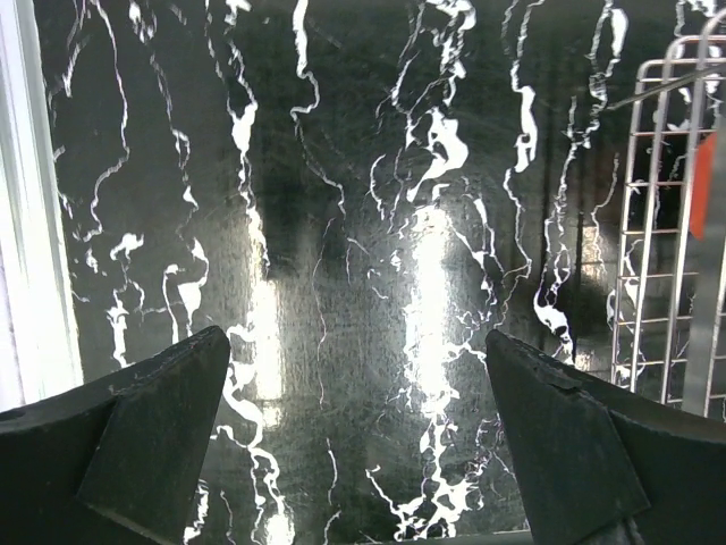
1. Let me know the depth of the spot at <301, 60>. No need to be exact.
around 10 inches
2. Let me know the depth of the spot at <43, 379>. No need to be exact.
around 11 inches
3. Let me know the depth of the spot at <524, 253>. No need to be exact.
around 12 inches
